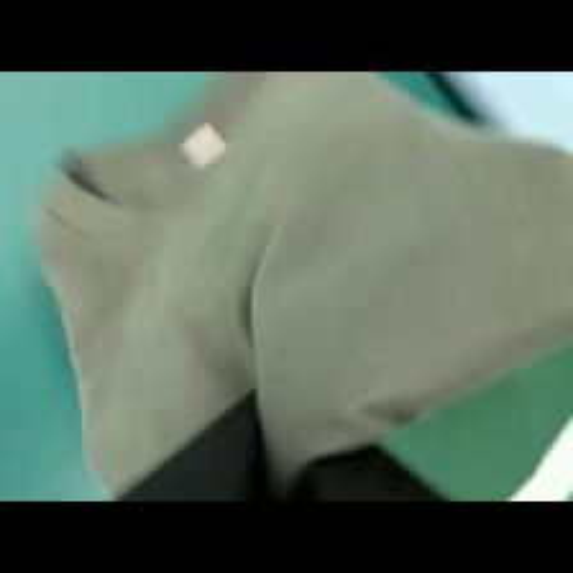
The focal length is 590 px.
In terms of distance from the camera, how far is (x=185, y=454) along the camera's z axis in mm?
122

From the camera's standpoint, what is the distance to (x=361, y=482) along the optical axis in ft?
0.364

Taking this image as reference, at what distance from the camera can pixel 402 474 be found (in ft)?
0.361

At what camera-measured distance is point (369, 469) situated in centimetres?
11.7
